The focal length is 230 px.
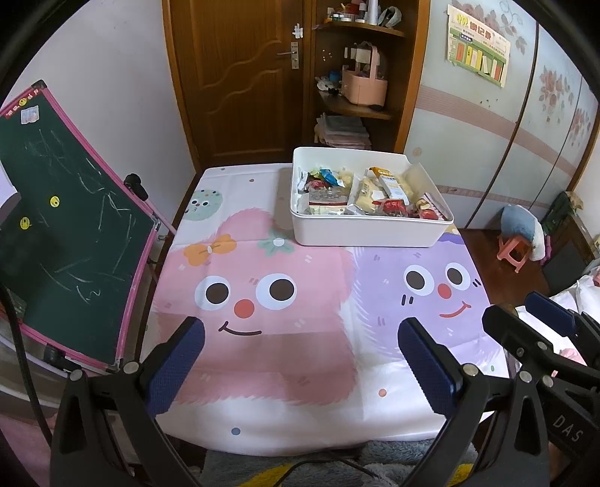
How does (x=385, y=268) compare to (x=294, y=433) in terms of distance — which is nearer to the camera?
(x=294, y=433)

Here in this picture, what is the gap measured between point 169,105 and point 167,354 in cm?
160.0

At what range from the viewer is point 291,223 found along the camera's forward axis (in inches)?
18.65

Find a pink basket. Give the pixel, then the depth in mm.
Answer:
[366, 88], 820 mm

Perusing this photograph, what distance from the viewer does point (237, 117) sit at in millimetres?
1337

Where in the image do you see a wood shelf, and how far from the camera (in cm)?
(356, 109), 87.2 cm

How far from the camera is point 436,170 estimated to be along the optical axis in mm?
1012

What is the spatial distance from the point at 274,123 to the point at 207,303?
4.683ft

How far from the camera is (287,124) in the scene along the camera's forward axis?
1.412 meters

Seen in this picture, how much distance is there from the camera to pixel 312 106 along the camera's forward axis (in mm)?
1295

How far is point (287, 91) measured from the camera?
121.4 cm

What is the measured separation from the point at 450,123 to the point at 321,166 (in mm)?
808

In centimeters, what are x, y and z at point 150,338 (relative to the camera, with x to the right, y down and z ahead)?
(-25.5, 14.4, 31.9)

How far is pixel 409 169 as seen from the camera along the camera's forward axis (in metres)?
0.527

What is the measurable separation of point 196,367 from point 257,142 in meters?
1.566

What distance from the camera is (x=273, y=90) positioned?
3.955 ft

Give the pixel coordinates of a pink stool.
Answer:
(516, 251)

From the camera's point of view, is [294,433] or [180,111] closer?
[294,433]

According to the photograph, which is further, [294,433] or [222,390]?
[222,390]

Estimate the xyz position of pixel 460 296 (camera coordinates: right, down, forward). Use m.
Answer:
(0.314, 0.081, 0.363)
